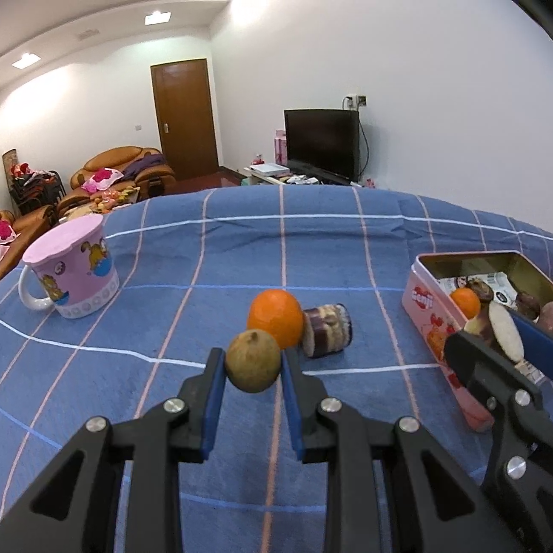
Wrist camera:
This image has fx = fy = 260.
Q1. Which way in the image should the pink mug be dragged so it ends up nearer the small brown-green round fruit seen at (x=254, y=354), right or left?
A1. right

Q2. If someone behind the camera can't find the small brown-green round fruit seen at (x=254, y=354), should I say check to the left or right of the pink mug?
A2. right

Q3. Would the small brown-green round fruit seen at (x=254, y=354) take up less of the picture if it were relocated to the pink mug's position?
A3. yes

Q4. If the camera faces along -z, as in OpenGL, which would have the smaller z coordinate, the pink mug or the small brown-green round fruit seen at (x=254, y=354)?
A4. the pink mug

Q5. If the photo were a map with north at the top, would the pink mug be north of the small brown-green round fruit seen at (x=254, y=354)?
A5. yes

